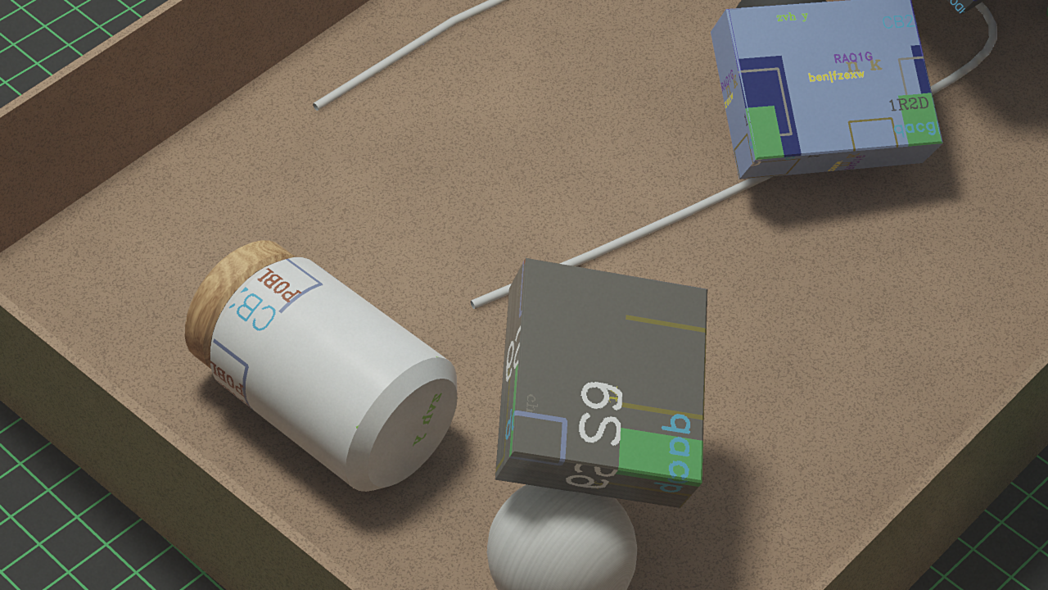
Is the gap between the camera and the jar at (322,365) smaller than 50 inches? yes
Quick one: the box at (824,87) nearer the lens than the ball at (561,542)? no
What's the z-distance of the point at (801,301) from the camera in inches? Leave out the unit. 38.3
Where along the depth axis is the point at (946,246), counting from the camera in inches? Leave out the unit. 39.2
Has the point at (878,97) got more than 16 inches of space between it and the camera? yes
